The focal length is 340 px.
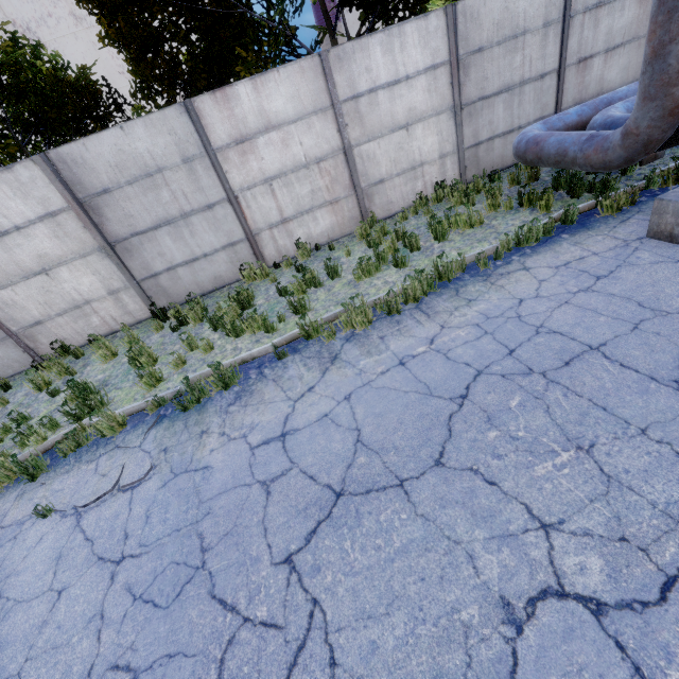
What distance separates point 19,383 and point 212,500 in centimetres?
719

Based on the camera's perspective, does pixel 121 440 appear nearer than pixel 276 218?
Yes

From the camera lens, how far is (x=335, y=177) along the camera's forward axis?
8164 millimetres

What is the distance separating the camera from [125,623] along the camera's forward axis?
292 centimetres

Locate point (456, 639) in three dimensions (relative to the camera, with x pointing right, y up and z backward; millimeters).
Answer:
(769, -1966, -2227)

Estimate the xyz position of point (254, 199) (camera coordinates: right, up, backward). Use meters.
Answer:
(-1.98, 3.23, -7.87)

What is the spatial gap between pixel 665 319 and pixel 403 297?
3.08 meters

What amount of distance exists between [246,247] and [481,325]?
5.99 metres

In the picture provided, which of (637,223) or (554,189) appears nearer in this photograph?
(637,223)

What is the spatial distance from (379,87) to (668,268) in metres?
6.56

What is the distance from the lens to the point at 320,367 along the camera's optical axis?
4902mm

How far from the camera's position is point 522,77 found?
27.1 ft

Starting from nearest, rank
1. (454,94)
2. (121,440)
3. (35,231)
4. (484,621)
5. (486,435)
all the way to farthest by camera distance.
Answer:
(484,621) < (486,435) < (121,440) < (35,231) < (454,94)

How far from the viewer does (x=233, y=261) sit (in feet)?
27.6

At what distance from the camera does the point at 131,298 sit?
807cm

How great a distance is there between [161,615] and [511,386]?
12.9 ft

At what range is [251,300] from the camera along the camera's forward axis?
744 cm

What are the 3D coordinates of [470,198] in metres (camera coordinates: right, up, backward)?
(3.05, 3.28, -7.91)

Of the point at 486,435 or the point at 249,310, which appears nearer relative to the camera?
the point at 486,435

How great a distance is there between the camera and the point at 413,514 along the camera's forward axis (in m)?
2.93

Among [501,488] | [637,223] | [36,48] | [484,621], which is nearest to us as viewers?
[484,621]

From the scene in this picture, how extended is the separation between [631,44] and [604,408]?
11.0 meters

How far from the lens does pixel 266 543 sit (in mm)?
3105
